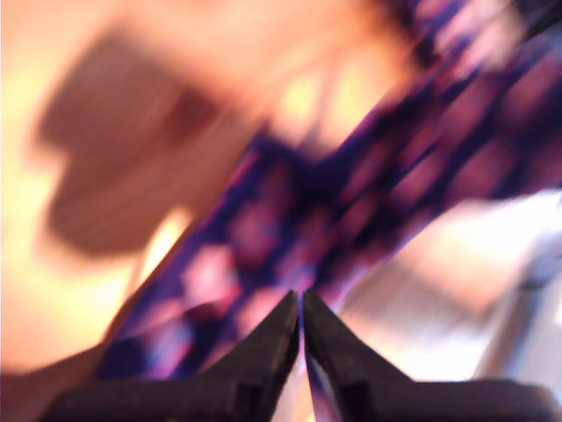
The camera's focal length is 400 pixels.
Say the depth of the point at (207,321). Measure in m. 0.168
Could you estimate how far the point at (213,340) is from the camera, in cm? 16.8
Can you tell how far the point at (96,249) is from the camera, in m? 0.146
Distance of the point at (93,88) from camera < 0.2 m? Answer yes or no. Yes
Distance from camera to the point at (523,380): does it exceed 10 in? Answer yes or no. Yes
